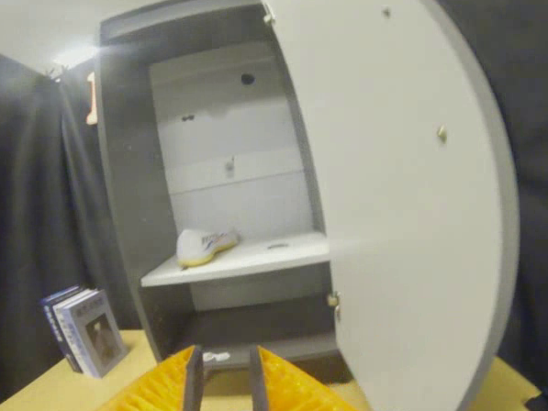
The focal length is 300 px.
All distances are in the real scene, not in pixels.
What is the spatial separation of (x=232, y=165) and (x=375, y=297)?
0.533 meters

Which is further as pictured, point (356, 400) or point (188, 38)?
point (188, 38)

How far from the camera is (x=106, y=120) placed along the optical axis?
1.444 feet

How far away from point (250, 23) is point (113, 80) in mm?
321

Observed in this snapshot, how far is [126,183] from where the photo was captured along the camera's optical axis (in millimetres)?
495

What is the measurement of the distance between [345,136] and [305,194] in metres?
0.425

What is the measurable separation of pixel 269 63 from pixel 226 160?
0.334 metres

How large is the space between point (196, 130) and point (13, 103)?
72.4 cm

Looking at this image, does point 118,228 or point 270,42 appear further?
point 270,42

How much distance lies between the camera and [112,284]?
0.974 meters

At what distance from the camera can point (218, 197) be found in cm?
74.2

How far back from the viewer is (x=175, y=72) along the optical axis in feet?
2.376

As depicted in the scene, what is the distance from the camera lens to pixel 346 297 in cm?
42.1

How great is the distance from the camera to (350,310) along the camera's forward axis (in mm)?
404

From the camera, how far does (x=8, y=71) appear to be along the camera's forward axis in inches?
25.27

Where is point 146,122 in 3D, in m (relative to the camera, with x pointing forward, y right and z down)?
(0.637, -0.291, -0.230)

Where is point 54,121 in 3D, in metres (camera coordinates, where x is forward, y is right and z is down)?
(0.935, -0.862, -0.418)

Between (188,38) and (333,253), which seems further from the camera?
(188,38)

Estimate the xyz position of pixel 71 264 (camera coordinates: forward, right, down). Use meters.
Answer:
(0.901, -0.738, 0.239)

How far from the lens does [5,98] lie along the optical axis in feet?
2.132

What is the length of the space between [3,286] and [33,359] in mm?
289
